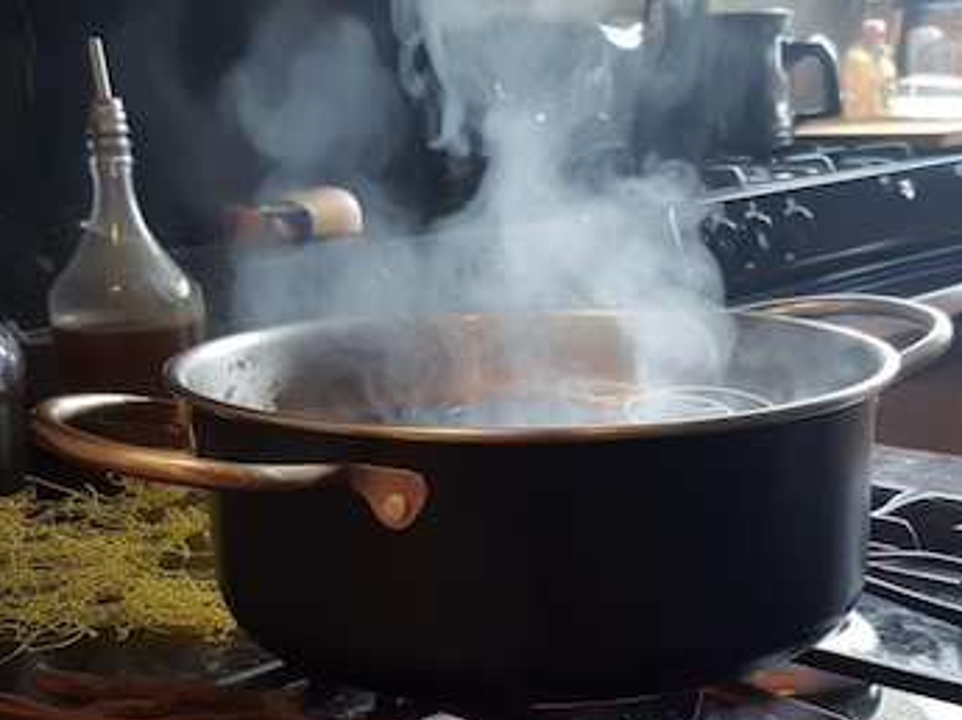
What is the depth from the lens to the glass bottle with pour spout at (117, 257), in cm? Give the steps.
Edges: (97, 35), (94, 392)
True size parallel to the image plane ≈ 22.9 cm
Size in the image = √((97 - 94)² + (392 - 35)²) = 357 px
Focal length ≈ 1650 px
Distance from the camera = focal length · true size / size in the image = 1650 · 22.9 / 357 = 105.8 cm
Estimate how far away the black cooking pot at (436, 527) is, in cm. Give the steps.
Edges: (37, 406), (932, 360)
True size parallel to the image plane ≈ 31.0 cm
Size in the image = √((932 - 37)² + (406 - 360)²) = 896 px
Distance from the camera = focal length · true size / size in the image = 1650 · 31.0 / 896 = 57.1 cm
